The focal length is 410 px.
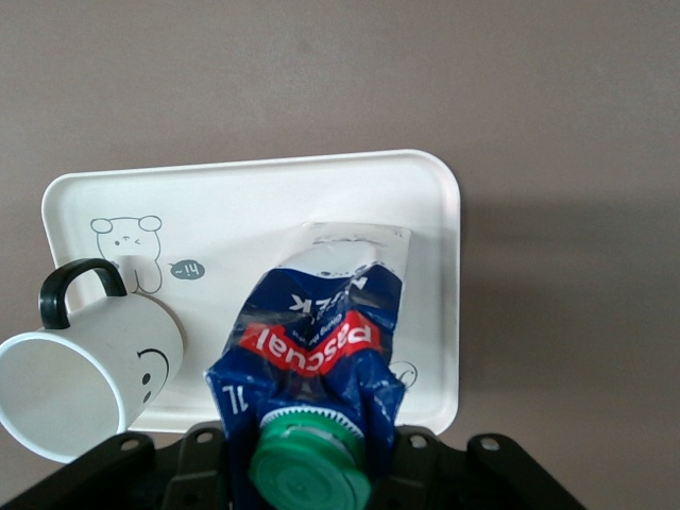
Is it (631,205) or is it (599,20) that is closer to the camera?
(599,20)

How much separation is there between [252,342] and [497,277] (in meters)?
0.213

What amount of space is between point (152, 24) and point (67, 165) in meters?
0.121

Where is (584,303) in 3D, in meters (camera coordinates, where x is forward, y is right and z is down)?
(0.281, 0.167, 0.032)

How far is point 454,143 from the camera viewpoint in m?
0.265

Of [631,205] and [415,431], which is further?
[631,205]

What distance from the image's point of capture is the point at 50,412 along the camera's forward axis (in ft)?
0.928

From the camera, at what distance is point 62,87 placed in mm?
289

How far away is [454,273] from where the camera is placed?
0.283m

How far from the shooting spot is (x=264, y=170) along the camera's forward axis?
28.3 cm

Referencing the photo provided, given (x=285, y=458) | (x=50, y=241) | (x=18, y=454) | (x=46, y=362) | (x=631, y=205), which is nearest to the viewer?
(x=285, y=458)

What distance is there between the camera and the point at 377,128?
0.268 m

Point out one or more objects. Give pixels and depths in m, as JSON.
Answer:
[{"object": "milk", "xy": [319, 361], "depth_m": 0.123}]

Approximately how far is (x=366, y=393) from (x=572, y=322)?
0.764 feet

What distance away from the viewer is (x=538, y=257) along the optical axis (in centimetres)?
27.7

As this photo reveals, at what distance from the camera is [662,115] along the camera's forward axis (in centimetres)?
24.6

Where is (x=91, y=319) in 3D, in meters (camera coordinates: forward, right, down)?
(0.272, -0.167, 0.042)

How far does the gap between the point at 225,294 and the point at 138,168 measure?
11.1cm
